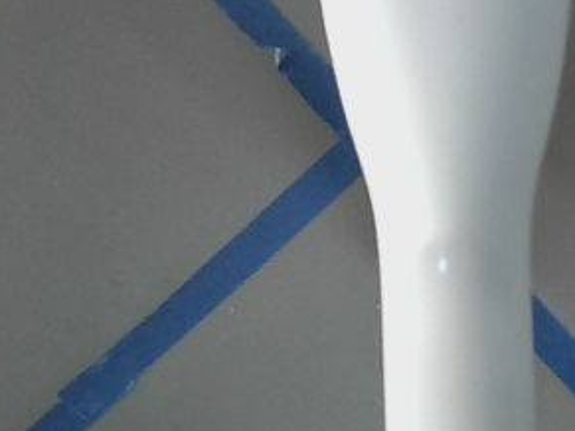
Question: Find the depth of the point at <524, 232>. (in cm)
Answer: 12.3 cm.

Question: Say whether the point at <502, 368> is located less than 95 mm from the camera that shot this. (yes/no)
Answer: No.

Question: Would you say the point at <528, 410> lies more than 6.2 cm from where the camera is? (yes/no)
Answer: Yes.

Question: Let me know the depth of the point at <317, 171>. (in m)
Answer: 0.222 m.

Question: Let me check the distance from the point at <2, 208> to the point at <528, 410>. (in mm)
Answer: 150 mm.

